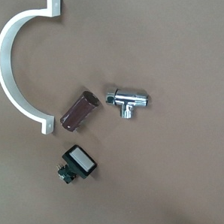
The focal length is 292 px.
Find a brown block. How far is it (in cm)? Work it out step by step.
Location: (80, 110)
Opposite edges: (65, 128), (93, 95)
Size in the image = sqrt((93 - 65)^2 + (128 - 95)^2) = 43 px
True size ≈ 6.5 cm
Depth = focal length * true size / size in the image = 292 * 6.5 / 43 = 44.1 cm
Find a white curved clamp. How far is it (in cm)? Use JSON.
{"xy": [9, 59], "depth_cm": 45.0}
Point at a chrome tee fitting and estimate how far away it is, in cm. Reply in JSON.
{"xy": [127, 101], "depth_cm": 40.7}
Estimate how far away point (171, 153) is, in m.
0.438
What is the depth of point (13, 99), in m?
0.448
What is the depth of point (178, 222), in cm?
47.7
